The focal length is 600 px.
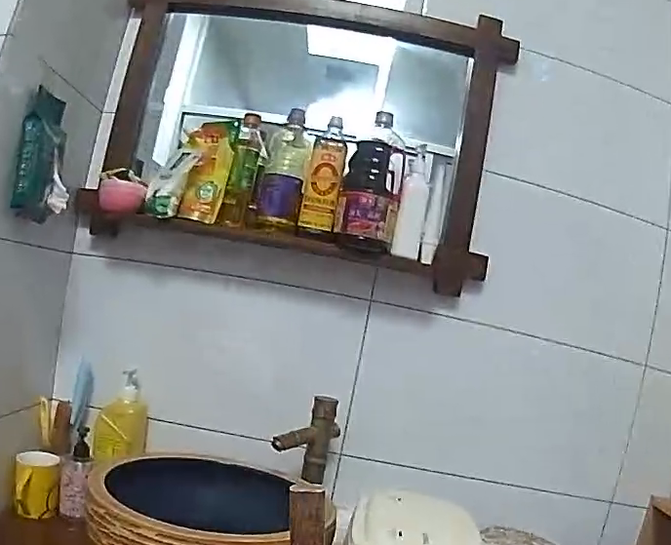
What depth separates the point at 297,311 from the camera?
3.675 feet

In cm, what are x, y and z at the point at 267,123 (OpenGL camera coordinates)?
(-12.2, 28.3, -109.4)

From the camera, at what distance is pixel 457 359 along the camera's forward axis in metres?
1.121

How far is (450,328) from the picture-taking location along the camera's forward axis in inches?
44.28

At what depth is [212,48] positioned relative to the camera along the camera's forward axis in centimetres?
116.3

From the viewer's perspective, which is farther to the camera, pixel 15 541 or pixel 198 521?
pixel 198 521

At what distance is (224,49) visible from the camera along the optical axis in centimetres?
116.2

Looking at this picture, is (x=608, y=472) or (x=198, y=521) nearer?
(x=198, y=521)

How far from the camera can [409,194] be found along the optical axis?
105.5 centimetres

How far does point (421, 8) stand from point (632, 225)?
0.619 meters

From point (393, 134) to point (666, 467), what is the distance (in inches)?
35.27

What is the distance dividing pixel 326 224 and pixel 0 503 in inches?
29.95

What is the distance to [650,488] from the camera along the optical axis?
1112 millimetres

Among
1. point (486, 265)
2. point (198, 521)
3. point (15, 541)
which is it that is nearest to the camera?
point (15, 541)

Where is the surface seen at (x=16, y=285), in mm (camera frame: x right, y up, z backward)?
(-530, 3, -905)

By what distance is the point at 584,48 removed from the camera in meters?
1.175

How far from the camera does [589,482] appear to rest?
1110 millimetres

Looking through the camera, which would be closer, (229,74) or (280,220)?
(280,220)

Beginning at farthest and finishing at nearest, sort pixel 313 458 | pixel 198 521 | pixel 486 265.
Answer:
1. pixel 486 265
2. pixel 313 458
3. pixel 198 521

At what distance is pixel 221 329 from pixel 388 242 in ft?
1.156

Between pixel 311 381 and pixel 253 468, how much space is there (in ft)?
0.653

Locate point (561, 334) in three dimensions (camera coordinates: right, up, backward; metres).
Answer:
(0.448, -0.107, -1.129)

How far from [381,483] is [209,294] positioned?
1.612ft
